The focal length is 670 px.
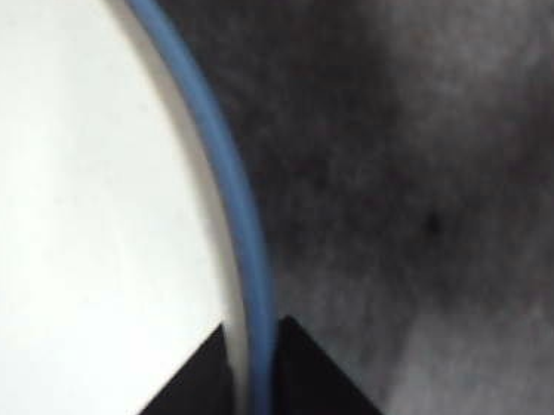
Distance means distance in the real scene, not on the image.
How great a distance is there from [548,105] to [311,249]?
0.175ft

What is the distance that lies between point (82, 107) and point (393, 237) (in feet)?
0.233

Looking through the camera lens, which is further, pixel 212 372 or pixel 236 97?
pixel 236 97

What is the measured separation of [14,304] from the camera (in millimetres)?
166

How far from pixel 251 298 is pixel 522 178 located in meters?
0.053

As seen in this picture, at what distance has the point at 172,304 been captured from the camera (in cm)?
14.5

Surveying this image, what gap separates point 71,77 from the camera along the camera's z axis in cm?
14.0

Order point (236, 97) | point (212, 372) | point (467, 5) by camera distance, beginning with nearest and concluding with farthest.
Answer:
point (212, 372), point (467, 5), point (236, 97)

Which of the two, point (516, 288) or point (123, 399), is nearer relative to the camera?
point (516, 288)

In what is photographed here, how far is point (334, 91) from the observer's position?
0.134 m

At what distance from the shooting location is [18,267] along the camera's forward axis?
16.3cm

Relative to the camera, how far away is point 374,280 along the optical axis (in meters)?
0.137

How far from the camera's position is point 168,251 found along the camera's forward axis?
143 millimetres

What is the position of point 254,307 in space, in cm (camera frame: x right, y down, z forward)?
(-0.4, 1.8, 12.1)

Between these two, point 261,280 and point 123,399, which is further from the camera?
point 123,399

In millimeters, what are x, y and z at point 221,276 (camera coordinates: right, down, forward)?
(-10, 13, 125)

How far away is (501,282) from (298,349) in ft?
0.141

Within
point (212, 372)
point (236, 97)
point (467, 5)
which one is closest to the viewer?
point (212, 372)

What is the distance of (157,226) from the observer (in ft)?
0.468

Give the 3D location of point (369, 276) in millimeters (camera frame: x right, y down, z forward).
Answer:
(19, 14, 137)

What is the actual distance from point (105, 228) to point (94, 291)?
0.053 feet

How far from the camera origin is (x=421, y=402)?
13.7 centimetres

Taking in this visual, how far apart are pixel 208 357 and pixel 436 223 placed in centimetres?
5.2
